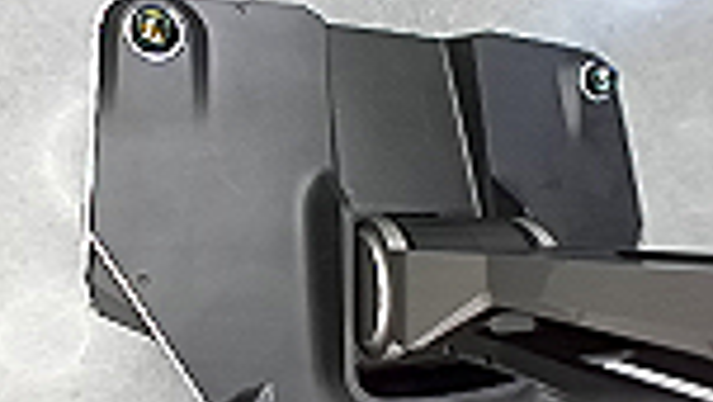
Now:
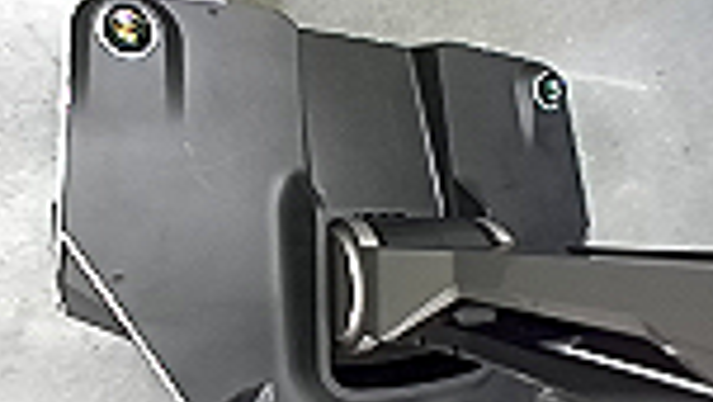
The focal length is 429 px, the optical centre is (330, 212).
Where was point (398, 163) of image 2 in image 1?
[431, 161]
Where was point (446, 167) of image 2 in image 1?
[483, 165]
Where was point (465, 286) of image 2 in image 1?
[499, 293]
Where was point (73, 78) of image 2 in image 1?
[101, 84]
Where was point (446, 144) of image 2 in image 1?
[483, 141]
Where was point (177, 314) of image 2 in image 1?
[201, 315]
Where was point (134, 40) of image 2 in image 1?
[160, 40]
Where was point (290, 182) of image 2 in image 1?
[318, 182]
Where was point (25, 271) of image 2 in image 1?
[67, 268]
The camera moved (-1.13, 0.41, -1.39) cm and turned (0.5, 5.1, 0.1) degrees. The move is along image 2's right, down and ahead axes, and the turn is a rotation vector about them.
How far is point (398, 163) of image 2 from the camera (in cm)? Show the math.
In image 1: (431, 161)
Lens distortion: small
With the camera's turn undone = (431, 161) rotated by (-0.5, -5.1, -0.1) degrees = (391, 165)
Parallax in x = 391 − 398 = -7 px, too small to triangulate
Estimated depth ≈ 54.4 cm
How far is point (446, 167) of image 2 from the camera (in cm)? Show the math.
In image 1: (483, 165)
Lens distortion: small
With the camera's turn undone = (483, 165) rotated by (-0.5, -5.1, -0.1) degrees = (441, 170)
Parallax in x = 441 − 446 = -5 px, too small to triangulate
Estimated depth ≈ 54.3 cm
